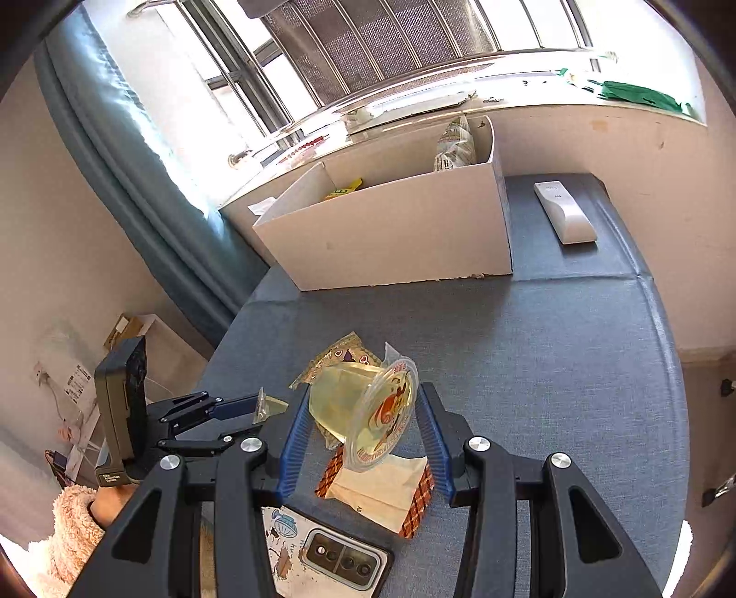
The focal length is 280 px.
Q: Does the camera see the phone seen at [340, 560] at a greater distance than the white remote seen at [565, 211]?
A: no
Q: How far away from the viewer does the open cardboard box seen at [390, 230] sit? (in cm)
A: about 26.4 centimeters
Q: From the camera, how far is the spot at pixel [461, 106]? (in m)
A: about 0.385 meters
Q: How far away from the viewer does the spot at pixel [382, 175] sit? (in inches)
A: about 16.5 inches
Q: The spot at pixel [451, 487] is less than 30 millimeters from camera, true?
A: no
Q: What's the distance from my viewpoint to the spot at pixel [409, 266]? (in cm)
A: about 29.3 centimeters
